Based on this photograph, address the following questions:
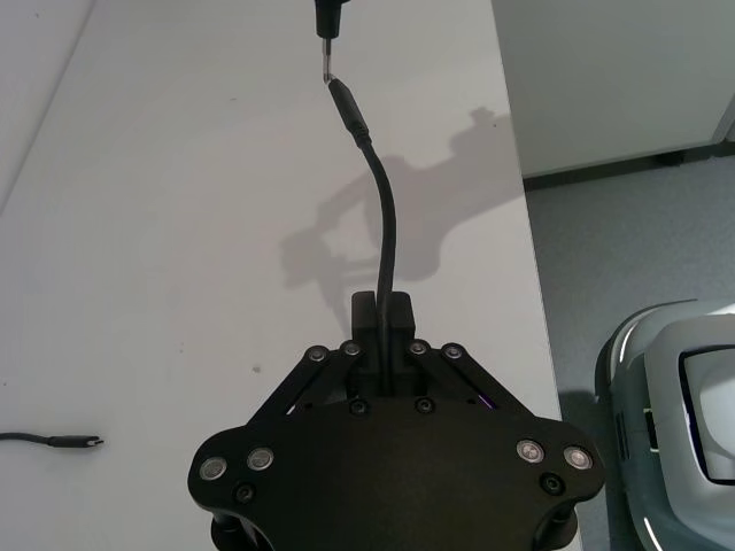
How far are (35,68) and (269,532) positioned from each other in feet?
2.142

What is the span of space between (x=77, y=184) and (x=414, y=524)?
1.450 feet

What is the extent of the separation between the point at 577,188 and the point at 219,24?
874mm

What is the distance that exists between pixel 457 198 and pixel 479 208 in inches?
0.69

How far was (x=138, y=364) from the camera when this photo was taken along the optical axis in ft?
0.965

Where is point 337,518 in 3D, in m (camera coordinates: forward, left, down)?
(0.097, 0.006, 0.052)

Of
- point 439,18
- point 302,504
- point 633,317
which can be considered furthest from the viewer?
point 633,317

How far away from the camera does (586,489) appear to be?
0.099m

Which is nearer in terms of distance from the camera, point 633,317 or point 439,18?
point 439,18

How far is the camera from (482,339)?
253 mm

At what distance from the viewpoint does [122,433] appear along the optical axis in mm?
269

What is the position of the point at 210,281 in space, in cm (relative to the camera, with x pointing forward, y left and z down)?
(32.1, 11.1, 0.3)

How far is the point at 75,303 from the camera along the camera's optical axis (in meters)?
0.331

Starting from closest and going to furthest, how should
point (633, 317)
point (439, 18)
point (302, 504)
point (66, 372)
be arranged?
1. point (302, 504)
2. point (66, 372)
3. point (439, 18)
4. point (633, 317)

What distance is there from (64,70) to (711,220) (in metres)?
1.196

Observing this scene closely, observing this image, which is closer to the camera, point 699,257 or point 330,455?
point 330,455

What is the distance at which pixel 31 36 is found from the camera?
0.541m

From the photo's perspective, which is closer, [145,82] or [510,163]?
[510,163]

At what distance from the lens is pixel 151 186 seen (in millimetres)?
390

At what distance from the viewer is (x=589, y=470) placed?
103 millimetres

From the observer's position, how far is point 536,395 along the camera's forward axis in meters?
0.229

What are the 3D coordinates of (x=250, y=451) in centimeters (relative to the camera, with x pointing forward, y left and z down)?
(10.8, 2.8, 4.2)

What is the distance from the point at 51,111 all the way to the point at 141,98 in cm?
11.4
